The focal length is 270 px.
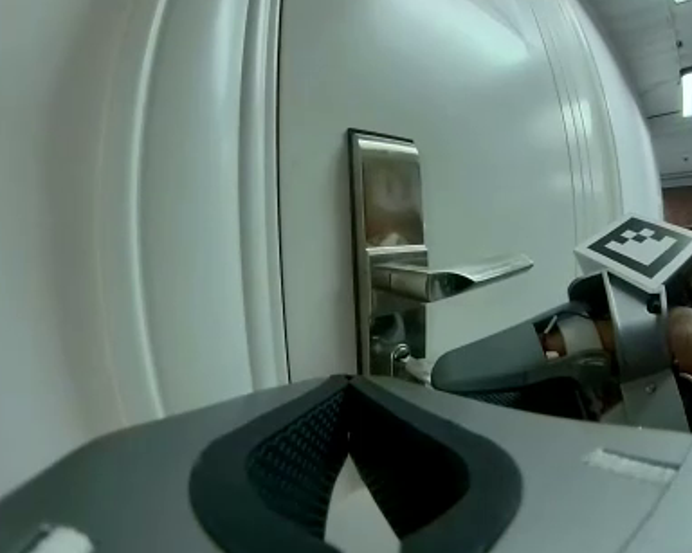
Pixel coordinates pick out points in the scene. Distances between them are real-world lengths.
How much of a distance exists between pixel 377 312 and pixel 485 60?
14.17 inches

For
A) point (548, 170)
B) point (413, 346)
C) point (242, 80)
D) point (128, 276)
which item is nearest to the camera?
point (128, 276)

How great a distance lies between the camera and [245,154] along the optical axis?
16.1 cm

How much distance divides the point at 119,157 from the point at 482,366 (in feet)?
0.78

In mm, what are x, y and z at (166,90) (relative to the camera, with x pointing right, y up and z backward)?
(-108, 108, -123)

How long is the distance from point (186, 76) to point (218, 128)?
4.1cm

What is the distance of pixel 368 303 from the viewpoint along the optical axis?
0.21 m

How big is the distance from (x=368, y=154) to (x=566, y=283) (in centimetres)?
45.1

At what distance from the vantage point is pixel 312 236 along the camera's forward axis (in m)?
0.20

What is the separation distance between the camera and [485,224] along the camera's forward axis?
28.6cm

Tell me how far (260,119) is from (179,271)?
0.11 m

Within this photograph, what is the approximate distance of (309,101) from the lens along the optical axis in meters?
0.18

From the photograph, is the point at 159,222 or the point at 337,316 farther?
the point at 337,316

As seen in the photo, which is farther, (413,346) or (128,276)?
(413,346)

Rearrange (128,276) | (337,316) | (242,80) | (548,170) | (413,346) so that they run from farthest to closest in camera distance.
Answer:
(548,170) > (413,346) > (337,316) > (242,80) > (128,276)

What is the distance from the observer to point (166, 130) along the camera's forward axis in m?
0.13

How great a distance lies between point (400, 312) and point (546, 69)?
564 mm

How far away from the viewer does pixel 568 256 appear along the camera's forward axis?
0.41 meters

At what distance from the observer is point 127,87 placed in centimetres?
10.9

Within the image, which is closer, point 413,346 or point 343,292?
point 343,292

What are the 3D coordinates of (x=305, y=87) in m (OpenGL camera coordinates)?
(-0.031, 0.144, -0.178)

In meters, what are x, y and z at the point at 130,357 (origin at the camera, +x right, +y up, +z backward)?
(-0.122, -0.049, -0.131)

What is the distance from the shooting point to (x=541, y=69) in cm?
35.4
